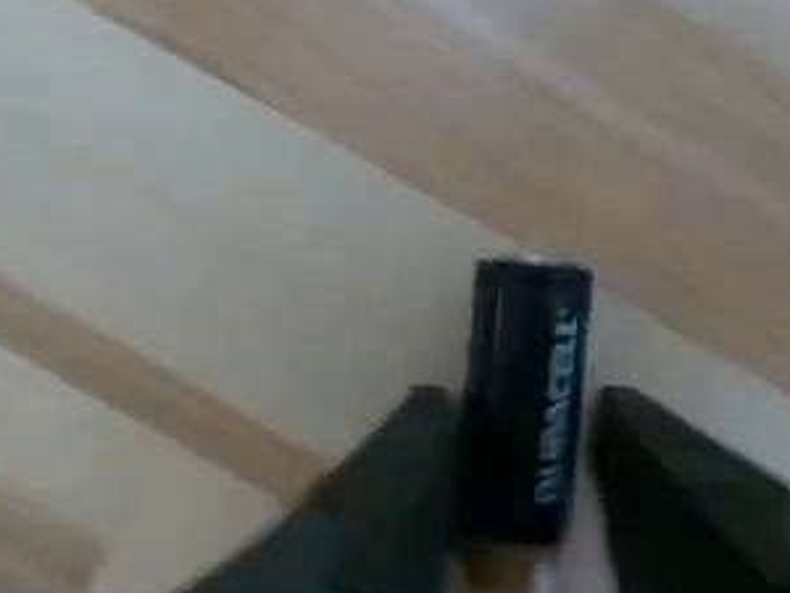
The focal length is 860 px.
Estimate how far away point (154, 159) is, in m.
0.091
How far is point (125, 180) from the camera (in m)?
0.091
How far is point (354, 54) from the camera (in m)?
0.090
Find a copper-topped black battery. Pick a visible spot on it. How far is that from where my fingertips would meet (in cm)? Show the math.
Where the fingertips would meet: at (522, 434), depth ≈ 10.9 cm
Copper-topped black battery: at (520, 412), depth ≈ 8.5 cm
Ahead = object depth - fingertip depth = 8.5 - 10.9 = -2.4 cm
Right of the fingertips ≈ -0.3 cm
Down from the fingertips ≈ -0.6 cm
Total distance = sqrt(ahead^2 + right^2 + down^2) = sqrt((-2.4)^2 + (-0.3)^2 + (-0.6)^2) = 2.5 cm
